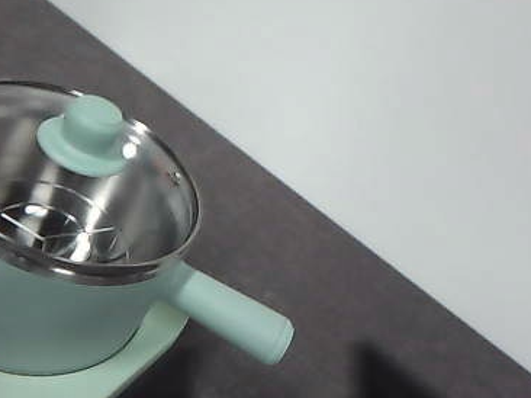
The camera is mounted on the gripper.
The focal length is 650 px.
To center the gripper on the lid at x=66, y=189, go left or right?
left
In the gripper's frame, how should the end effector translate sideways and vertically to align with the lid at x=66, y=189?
left by 5.3 in / down by 2.8 in
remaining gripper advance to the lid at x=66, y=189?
roughly 11.8 in
